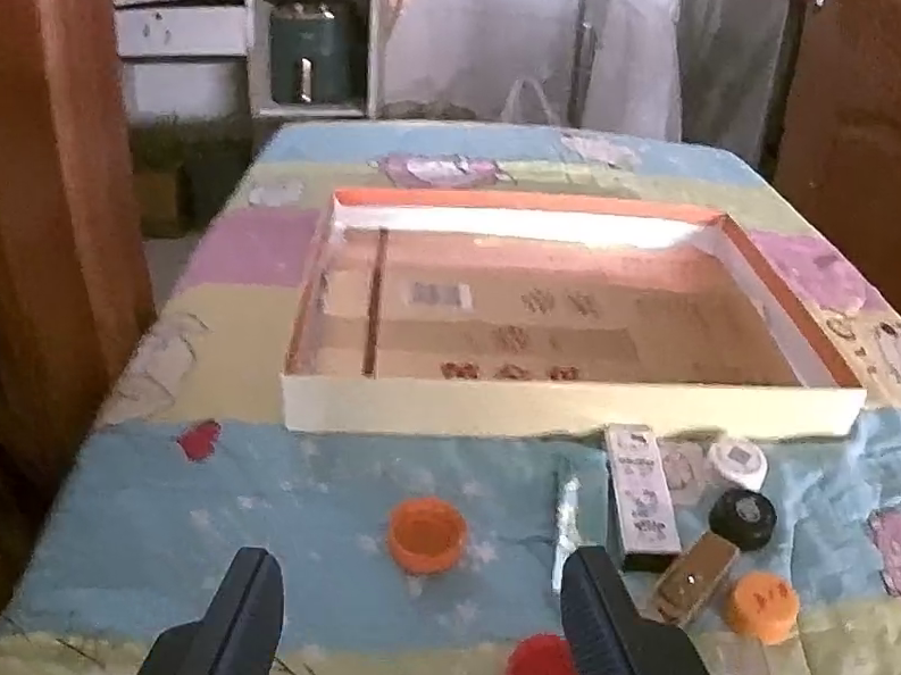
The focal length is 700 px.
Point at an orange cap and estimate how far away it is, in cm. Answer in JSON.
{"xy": [428, 535], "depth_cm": 26.8}
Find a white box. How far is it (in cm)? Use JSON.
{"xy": [644, 499], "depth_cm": 28.5}
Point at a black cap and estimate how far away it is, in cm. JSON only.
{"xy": [743, 518], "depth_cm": 27.4}
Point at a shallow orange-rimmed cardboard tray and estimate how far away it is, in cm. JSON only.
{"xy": [570, 408], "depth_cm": 31.7}
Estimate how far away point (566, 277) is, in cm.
44.5
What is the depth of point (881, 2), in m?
0.767
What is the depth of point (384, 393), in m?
0.311
